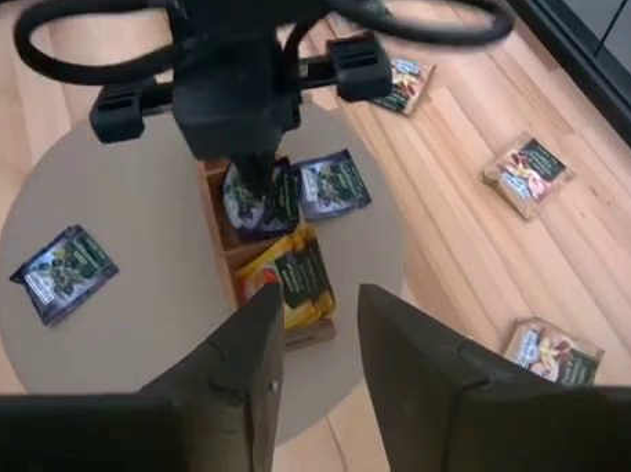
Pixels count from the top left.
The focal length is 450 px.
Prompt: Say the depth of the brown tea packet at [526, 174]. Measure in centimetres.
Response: 43.4 centimeters

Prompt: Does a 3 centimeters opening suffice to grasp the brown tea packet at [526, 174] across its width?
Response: no

